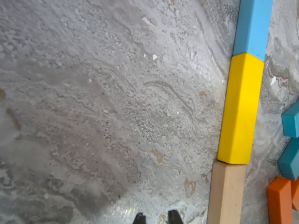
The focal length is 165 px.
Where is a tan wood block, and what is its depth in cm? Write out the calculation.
Pixel: (225, 213)
Edge pixels: (207, 213), (240, 217)
Size in pixels = sqrt((240 - 207)^2 + (217 - 213)^2) = 33 px
Real size: about 3.1 cm
Depth = focal length * real size / size in pixels = 165 * 3.1 / 33 = 15.5 cm
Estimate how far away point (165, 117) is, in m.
0.121
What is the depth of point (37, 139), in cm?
8.4
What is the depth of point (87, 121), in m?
0.095
